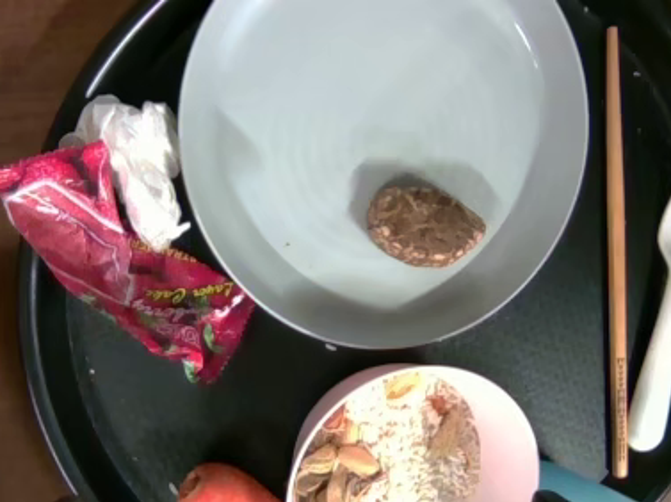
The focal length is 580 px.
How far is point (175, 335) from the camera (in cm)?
23.2
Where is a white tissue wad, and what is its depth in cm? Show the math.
Position in the image: (136, 130)
Endpoints: (92, 102), (176, 197)
Apparent size = sqrt((176 - 92)^2 + (197 - 102)^2) = 127 px
True size: about 4.5 cm
Distance = focal length * true size / apparent size = 580 * 4.5 / 127 = 20.6 cm
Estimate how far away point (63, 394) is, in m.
0.252
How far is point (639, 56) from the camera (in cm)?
28.6
